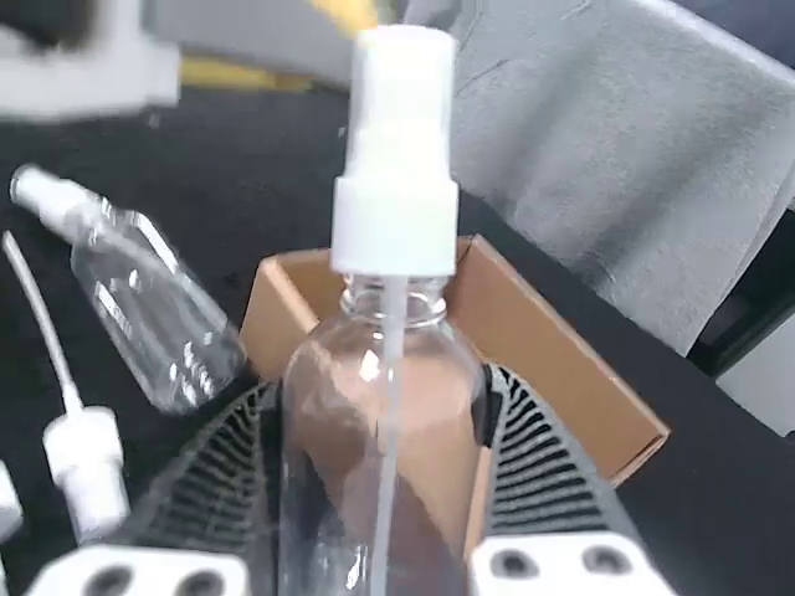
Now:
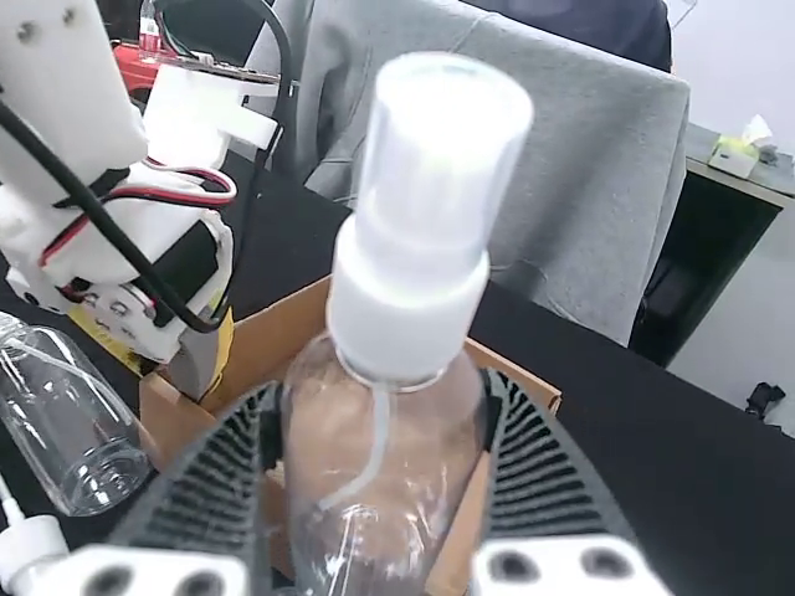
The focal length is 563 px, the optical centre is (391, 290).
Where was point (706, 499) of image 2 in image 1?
[754, 532]
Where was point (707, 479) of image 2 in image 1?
[757, 513]
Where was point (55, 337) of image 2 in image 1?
[132, 230]
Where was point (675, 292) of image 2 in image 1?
[722, 317]
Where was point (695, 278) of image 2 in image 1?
[746, 307]
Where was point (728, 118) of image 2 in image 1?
out of view
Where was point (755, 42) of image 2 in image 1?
out of view
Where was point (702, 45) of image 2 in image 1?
out of view
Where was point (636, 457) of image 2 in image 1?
[690, 476]
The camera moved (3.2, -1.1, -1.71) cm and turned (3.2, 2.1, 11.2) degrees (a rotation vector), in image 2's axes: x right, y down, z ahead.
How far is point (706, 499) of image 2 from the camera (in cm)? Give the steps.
Match in image 1: (754, 532)
Lens distortion: small
Corrected for the turn = (754, 532) rotated by (-3.2, -2.1, -11.2) degrees = (776, 490)
Disparity in x = 776 - 706 = 70 px
Pixels from centre = 776 - 391 = 385 px
Depth = (focal length * move right - pixels from centre * move ahead) / disparity = (563 * 3.2 - 385 * (-1.71)) / 70 = (1801.6 - (-658.35)) / 70 = 2459.95 / 70 = 35.1 cm
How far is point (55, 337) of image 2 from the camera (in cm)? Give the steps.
Match in image 1: (132, 230)
Lens distortion: small
Corrected for the turn = (132, 230) rotated by (-3.2, -2.1, -11.2) degrees = (103, 315)
Disparity in x = 103 - 55 = 48 px
Pixels from centre = 103 - 391 = -288 px
Depth = (focal length * move right - pixels from centre * move ahead) / disparity = (563 * 3.2 - (-288) * (-1.71)) / 48 = (1801.6 - 492.48) / 48 = 1309.12 / 48 = 27.3 cm
